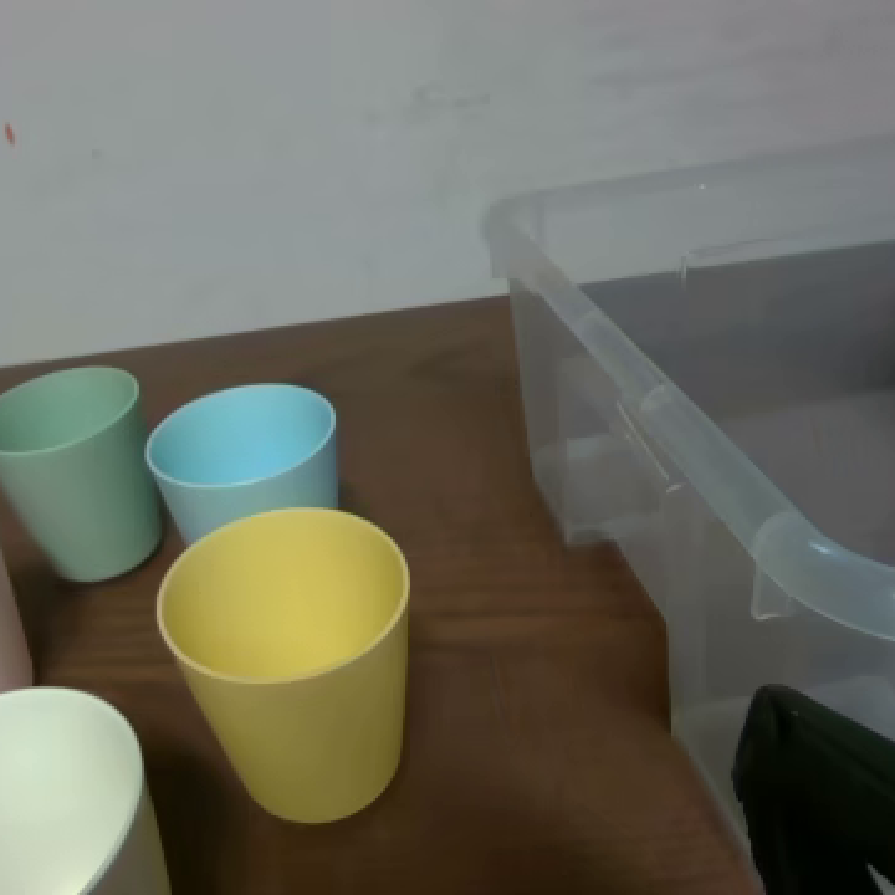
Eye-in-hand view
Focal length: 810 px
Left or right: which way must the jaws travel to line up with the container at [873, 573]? Easy: right.
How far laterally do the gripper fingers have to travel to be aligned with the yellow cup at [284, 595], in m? 0.018 meters left, approximately.
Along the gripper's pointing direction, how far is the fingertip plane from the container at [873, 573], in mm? Around 52 millimeters to go.
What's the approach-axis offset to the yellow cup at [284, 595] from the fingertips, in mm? The yellow cup at [284, 595]: 162 millimeters.
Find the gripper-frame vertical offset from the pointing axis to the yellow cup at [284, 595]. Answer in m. Move the gripper 0.099 meters down.
